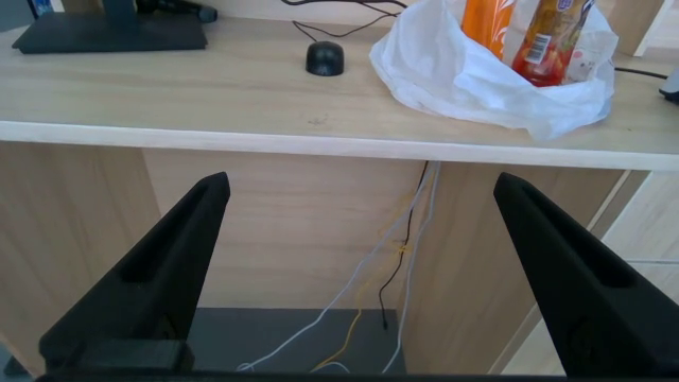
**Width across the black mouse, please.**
4.7 cm

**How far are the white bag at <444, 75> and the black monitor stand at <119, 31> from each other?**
47.2 cm

